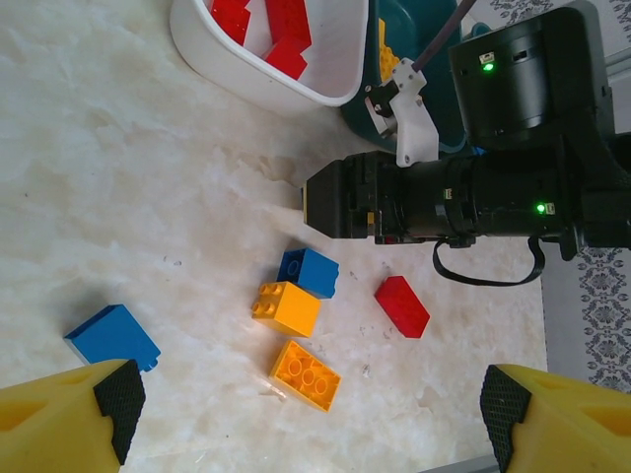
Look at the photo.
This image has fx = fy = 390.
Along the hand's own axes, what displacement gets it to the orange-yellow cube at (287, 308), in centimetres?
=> Left 1.9 cm, then down 10.5 cm, then forward 17.4 cm
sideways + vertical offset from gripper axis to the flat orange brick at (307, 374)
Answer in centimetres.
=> Left 0.4 cm, then down 16.4 cm
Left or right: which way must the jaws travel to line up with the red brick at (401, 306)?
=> Right
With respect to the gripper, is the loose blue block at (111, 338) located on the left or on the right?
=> Left
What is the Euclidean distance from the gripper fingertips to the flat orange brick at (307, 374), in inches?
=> 9.1 in
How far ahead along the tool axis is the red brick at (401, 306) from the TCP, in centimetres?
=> 26.0 cm
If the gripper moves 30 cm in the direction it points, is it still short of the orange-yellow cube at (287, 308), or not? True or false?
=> False
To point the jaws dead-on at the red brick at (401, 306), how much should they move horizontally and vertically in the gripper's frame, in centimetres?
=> Right 9.3 cm, then down 16.6 cm
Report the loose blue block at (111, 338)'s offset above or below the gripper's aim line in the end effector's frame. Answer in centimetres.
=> Down 7.3 cm
